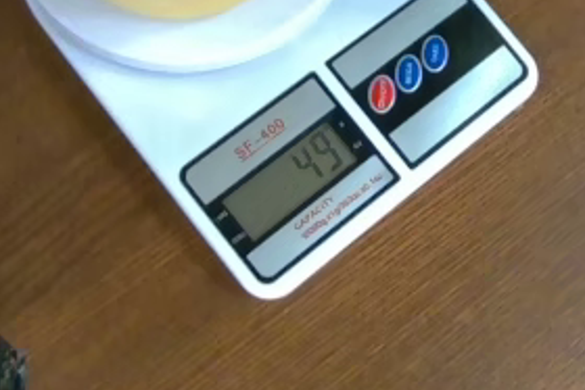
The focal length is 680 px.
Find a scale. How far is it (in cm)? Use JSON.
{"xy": [297, 103], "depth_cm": 27.2}
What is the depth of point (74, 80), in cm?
29.3
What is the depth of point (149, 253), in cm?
27.4
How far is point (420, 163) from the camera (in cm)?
27.4
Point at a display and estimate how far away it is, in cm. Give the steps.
Position in the image: (316, 159)
Endpoints: (237, 220), (342, 140)
Size in the image = √((342 - 237)² + (220 - 140)²) = 132 px
Physical size ≈ 5.2 cm
Depth = focal length × physical size / size in the image = 680 × 5.2 / 132 = 26.8 cm
